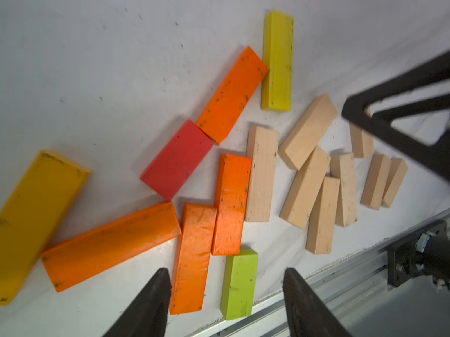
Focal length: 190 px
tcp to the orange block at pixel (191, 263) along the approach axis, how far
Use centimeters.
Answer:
5.0
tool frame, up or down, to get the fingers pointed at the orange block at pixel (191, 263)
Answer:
down
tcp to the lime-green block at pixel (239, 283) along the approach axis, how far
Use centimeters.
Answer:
5.7
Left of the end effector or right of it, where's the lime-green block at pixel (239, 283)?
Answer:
right
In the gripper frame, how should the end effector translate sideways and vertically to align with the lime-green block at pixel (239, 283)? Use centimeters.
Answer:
1.7 right and 9.0 down
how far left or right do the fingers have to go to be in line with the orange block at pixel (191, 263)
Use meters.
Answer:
0.027 left
